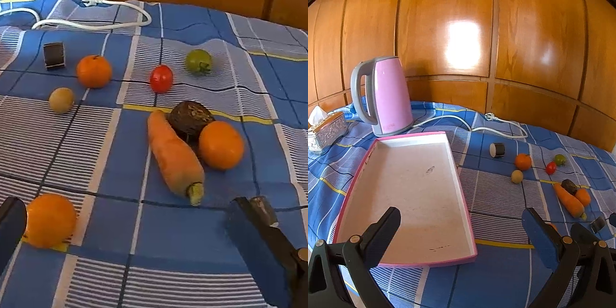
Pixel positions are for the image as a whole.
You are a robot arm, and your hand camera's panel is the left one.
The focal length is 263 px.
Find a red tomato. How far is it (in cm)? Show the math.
Pixel: (161, 78)
Edges: (161, 64), (161, 93)
Size in the image = 93 - 64 = 29 px
Physical size ≈ 3.1 cm
Distance from the camera = focal length * physical size / size in the image = 263 * 3.1 / 29 = 28.1 cm
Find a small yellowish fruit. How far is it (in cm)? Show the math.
Pixel: (61, 99)
Edges: (61, 87), (61, 113)
Size in the image = 113 - 87 = 26 px
Physical size ≈ 2.6 cm
Distance from the camera = focal length * physical size / size in the image = 263 * 2.6 / 26 = 26.3 cm
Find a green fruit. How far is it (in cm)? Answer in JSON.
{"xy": [199, 61], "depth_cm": 29.2}
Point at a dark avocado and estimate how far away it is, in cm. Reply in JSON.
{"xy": [191, 118], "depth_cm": 22.4}
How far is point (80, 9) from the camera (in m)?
0.462
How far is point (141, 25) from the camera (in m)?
0.392
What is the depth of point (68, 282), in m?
0.140
